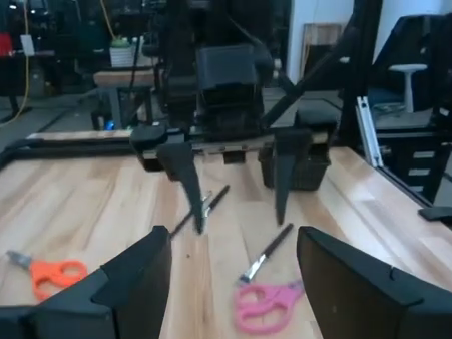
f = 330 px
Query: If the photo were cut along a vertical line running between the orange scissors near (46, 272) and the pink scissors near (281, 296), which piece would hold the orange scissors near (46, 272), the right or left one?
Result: left
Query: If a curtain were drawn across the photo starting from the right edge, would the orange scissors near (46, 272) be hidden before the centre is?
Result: no
